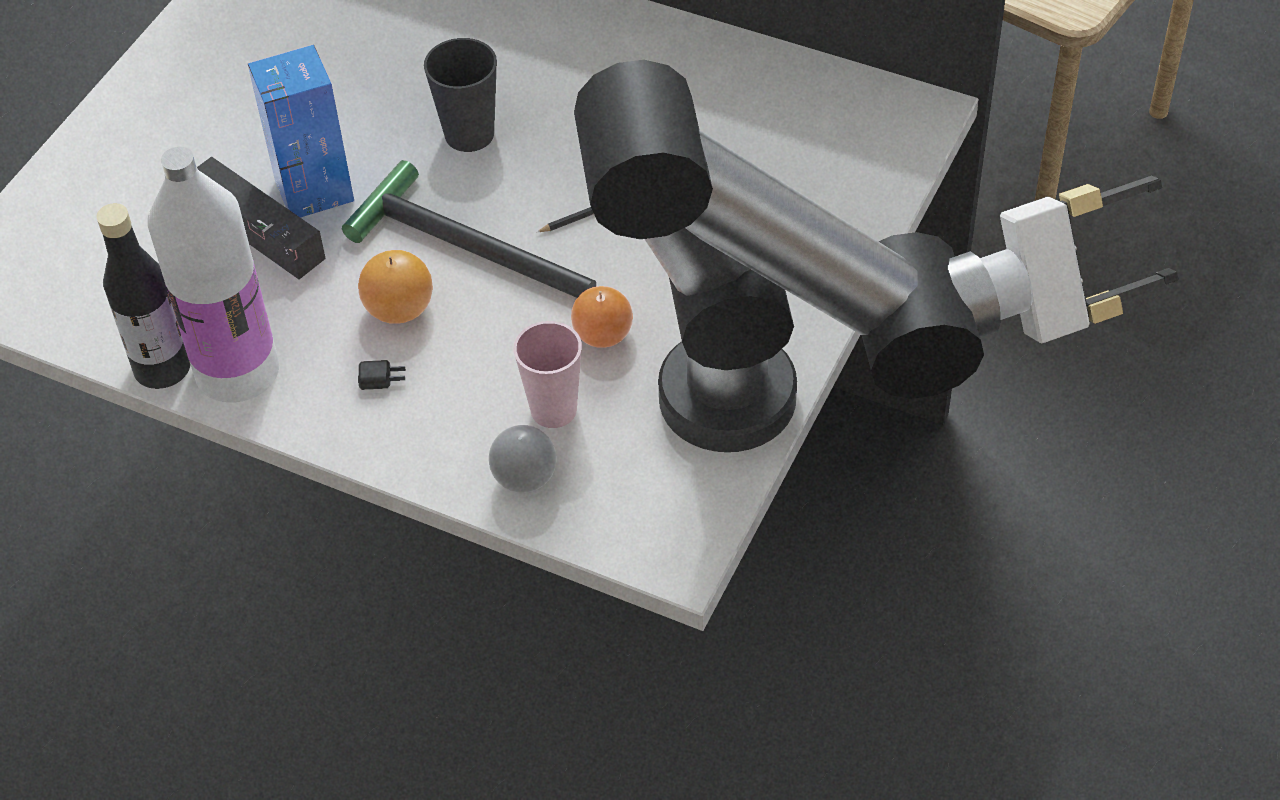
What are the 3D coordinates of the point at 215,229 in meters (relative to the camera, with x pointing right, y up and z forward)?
(-0.400, 0.160, 2.012)

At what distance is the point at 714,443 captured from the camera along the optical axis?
212.2 centimetres

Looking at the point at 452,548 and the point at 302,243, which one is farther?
the point at 452,548

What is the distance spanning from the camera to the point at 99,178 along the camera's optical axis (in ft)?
7.868

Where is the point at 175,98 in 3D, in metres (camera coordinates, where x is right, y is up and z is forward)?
(-0.538, 0.349, 2.474)

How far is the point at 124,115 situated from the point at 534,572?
2.577 feet

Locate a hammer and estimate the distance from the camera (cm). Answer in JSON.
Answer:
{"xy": [454, 233], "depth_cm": 229.9}

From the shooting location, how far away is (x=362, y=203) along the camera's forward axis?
2.332m

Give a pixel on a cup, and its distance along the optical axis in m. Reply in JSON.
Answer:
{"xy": [550, 371], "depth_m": 2.078}

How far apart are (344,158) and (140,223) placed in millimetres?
244

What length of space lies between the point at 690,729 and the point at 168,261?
95.4 cm

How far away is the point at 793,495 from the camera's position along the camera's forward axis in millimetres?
2846

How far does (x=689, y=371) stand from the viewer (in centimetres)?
212.1

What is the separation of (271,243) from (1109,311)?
2.884 feet

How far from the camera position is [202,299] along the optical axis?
2067mm

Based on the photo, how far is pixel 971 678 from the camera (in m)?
2.666

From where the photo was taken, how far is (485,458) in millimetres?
2141

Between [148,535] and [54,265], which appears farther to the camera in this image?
[148,535]

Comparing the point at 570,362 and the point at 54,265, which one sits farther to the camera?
the point at 54,265
